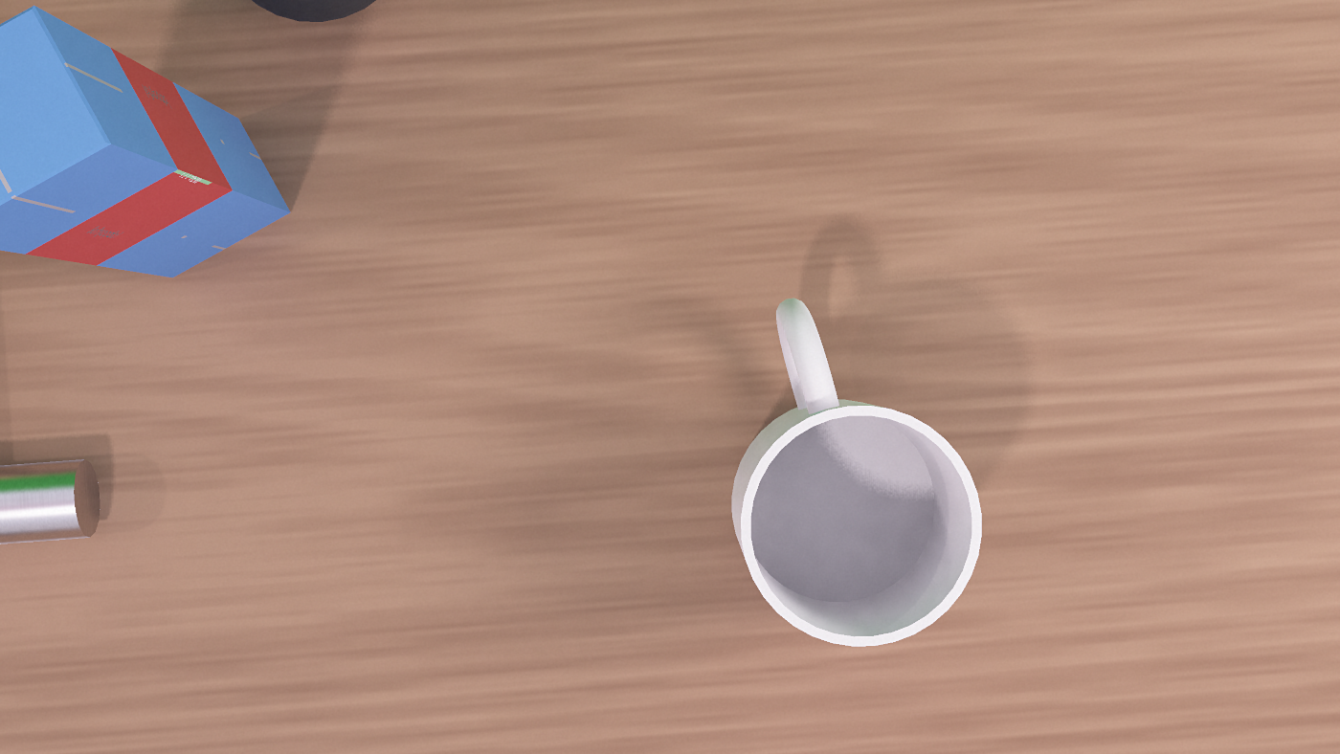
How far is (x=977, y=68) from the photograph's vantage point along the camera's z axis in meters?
0.624

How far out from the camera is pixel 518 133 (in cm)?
62.4

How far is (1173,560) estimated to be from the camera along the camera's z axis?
62.6cm

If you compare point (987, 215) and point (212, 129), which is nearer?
point (212, 129)

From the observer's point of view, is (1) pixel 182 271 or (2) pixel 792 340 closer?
(2) pixel 792 340

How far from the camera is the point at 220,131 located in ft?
1.887

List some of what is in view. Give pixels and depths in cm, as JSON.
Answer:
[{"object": "mug", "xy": [852, 508], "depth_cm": 62.2}]

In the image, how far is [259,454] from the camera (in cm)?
62.6

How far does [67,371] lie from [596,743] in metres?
0.227

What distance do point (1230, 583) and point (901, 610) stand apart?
13.4cm

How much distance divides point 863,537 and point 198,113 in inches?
10.39

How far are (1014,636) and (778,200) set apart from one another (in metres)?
0.174

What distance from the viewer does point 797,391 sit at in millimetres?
603

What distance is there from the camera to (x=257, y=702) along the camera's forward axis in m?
0.627

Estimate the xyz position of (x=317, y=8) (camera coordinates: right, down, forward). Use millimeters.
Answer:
(-115, -120, 580)

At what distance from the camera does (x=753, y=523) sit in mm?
622

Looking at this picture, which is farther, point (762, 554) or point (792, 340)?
point (762, 554)

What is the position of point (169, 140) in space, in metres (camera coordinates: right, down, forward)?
(-0.138, -0.065, 0.491)
